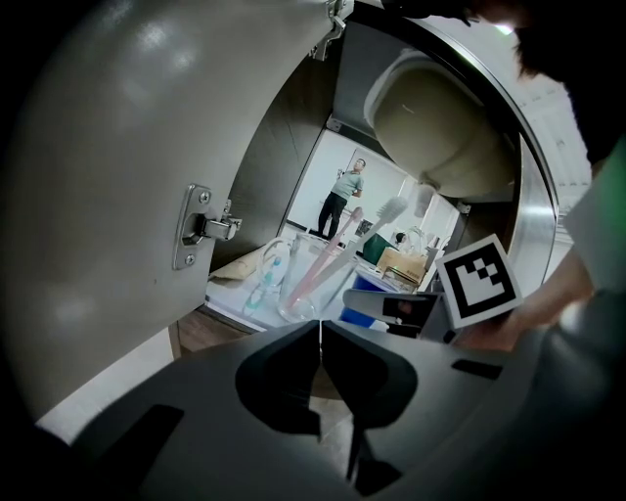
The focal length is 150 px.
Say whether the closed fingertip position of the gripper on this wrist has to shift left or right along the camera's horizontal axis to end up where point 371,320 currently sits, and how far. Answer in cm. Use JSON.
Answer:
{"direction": "right", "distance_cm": 7.1}

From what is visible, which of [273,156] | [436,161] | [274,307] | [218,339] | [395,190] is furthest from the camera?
[395,190]

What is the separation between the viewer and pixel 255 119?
96mm

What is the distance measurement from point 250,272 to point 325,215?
115.04 inches

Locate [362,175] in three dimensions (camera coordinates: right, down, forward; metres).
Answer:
(1.227, -1.974, 3.600)

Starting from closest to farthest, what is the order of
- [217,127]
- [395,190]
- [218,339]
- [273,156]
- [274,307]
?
[217,127]
[218,339]
[274,307]
[273,156]
[395,190]

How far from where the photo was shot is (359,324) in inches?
7.62

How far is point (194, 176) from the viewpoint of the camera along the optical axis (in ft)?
0.236

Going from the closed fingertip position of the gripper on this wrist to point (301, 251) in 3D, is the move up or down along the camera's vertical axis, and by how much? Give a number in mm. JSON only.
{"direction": "up", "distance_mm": 51}

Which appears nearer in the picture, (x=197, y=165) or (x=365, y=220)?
(x=197, y=165)

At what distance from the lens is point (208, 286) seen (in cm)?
15.6

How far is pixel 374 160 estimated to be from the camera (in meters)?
3.518

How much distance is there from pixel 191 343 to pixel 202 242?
5.46 inches

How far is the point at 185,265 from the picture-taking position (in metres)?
0.092

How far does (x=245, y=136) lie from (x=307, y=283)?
150 millimetres

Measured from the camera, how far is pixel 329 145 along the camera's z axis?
3364 mm

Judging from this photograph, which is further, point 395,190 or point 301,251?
point 395,190

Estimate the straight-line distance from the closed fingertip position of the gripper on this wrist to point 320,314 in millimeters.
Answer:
78

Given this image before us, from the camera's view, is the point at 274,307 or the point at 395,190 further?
the point at 395,190

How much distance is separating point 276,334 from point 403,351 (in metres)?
0.072

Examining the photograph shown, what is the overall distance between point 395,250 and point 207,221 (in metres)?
3.176

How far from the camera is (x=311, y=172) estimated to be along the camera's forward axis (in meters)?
3.486

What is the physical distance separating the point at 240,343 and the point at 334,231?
3073 mm

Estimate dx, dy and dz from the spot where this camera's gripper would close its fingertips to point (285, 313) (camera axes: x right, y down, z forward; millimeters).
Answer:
(-46, 24, 60)

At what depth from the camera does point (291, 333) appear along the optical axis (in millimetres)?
82

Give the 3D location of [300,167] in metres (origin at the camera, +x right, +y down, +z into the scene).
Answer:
(-0.048, -0.258, 0.430)

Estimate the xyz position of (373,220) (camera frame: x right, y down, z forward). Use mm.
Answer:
(1539, -790, 3814)
